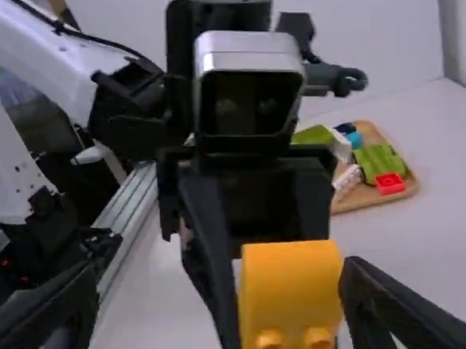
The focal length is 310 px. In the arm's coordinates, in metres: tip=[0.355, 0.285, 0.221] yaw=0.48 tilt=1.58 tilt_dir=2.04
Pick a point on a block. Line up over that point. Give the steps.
Block: at (291, 289)
Spot straight below the gripper: (240, 316)
Gap right in the picture: about 0.020 m
Gap up in the picture: about 0.001 m
Picture right, in the arm's axes = (cos(yaw), sin(yaw)) = (cos(0.48), sin(0.48)) = (0.887, 0.462)
Picture up, in the arm's axes = (-sin(yaw), cos(yaw)) = (-0.462, 0.887)
Move = gap right * picture right + gap up * picture up = 0.020 * (0.887, 0.462) + 0.001 * (-0.462, 0.887) = (0.017, 0.010) m
Target = tip + move = (0.355, 0.285) + (0.017, 0.010) = (0.372, 0.295) m
Length of the move = sqrt(0.017^2 + 0.010^2) = 0.01972 m
Already lined up (within 0.02 m)? 0.01972 < 0.02, so yes
